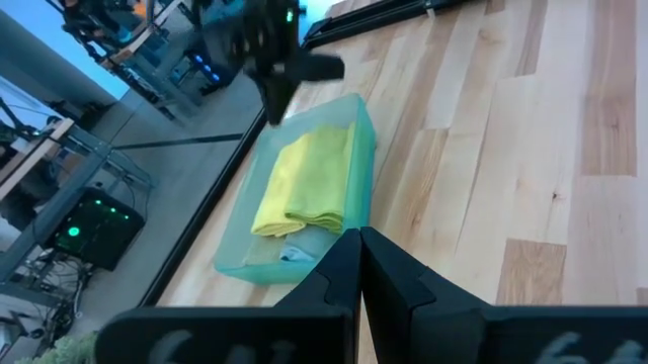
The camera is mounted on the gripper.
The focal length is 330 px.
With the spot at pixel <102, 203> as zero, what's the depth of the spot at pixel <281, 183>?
approx. -212 cm

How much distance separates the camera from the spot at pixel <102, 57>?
approx. 328 cm

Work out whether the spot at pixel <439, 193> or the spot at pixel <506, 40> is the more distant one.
the spot at pixel <506, 40>

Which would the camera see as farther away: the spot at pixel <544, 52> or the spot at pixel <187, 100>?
the spot at pixel <187, 100>

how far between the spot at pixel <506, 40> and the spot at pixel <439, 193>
approx. 26 cm

